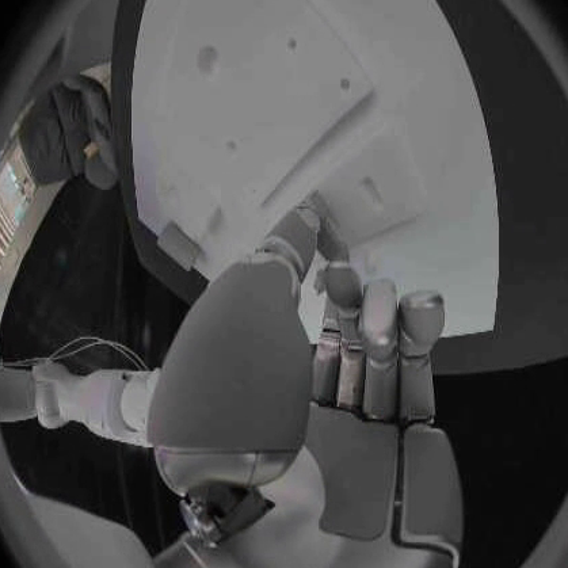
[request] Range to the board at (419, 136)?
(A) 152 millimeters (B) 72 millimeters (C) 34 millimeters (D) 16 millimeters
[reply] B
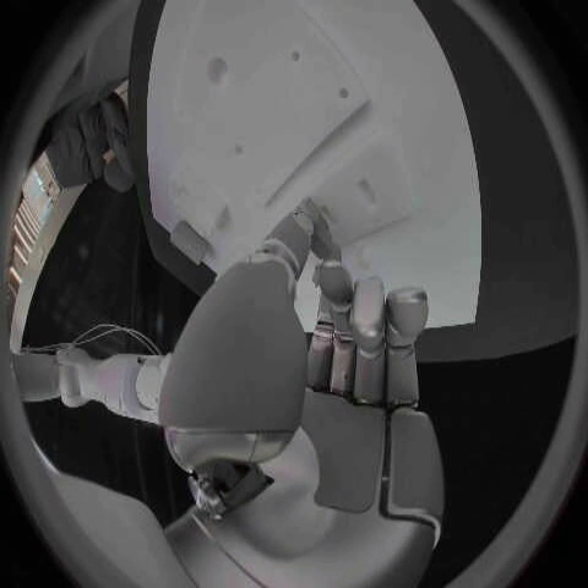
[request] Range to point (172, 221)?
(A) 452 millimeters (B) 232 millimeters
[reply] B
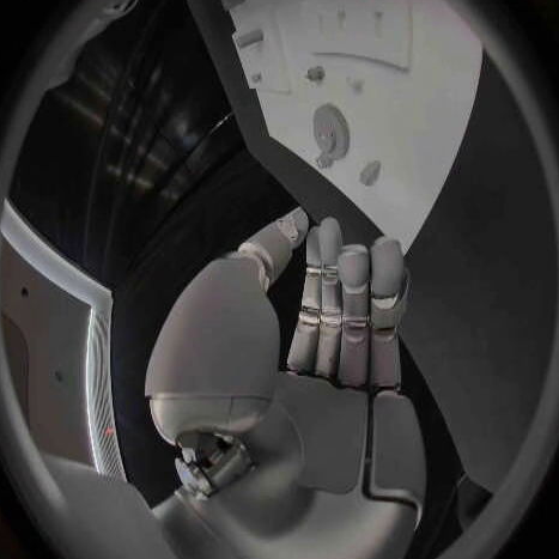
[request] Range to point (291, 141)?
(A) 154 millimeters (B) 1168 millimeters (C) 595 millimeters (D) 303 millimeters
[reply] D
